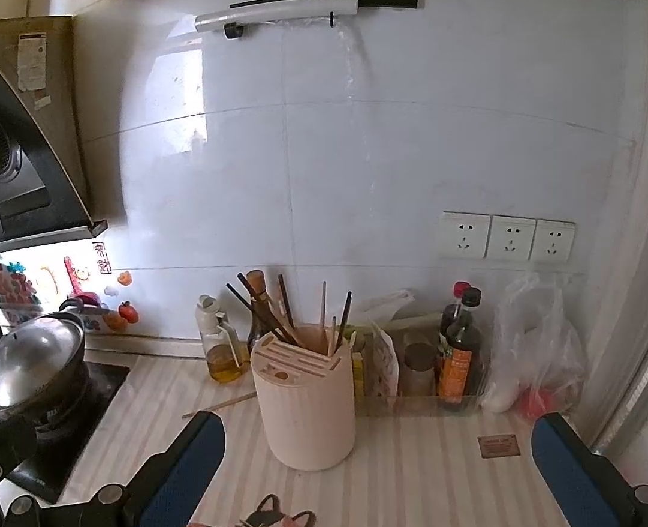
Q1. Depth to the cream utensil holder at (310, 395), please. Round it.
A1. In camera coordinates, the cream utensil holder at (310, 395) has a depth of 48 centimeters.

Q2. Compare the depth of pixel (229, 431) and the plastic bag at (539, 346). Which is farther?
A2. Of pixel (229, 431) and the plastic bag at (539, 346), the more distant from the viewpoint is pixel (229, 431).

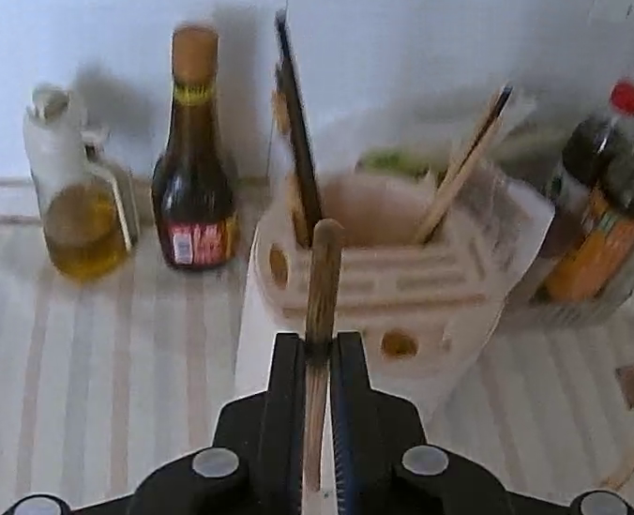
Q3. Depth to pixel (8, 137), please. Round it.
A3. In camera coordinates, pixel (8, 137) has a depth of 48 centimeters.

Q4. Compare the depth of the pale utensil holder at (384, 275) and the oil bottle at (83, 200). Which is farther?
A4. Of the pale utensil holder at (384, 275) and the oil bottle at (83, 200), the more distant from the viewpoint is the oil bottle.

